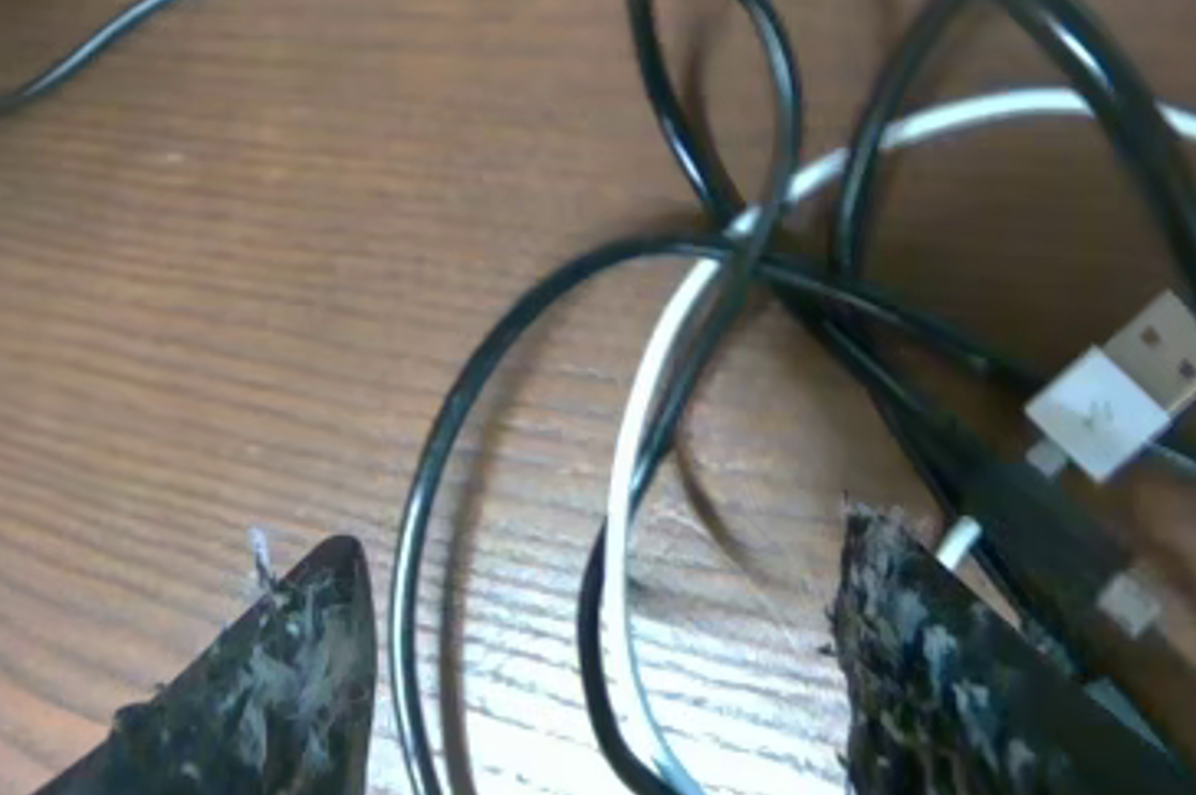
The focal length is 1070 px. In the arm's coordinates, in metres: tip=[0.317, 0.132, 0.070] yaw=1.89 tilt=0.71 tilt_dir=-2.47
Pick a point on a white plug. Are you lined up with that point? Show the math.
White plug: at (1125, 405)
Going straight down, the gripper lands at: (720, 593)
Error right in the picture ≈ 0.058 m
Error up in the picture ≈ 0.027 m
Picture right, in the arm's axes = (cos(yaw), sin(yaw)) = (cos(1.89), sin(1.89)) = (-0.314, 0.949)
Picture up, in the arm's axes = (-sin(yaw), cos(yaw)) = (-0.949, -0.314)
Move = error right * picture right + error up * picture up = 0.058 * (-0.314, 0.949) + 0.027 * (-0.949, -0.314) = (-0.044, 0.047) m
New position = tip + move = (0.317, 0.132) + (-0.044, 0.047) = (0.273, 0.179) m
Distance to move = sqrt((-0.044)^2 + 0.047^2) = 0.064 m
Lined up (within 0.02 m)? 0.064 >= 0.02, so no
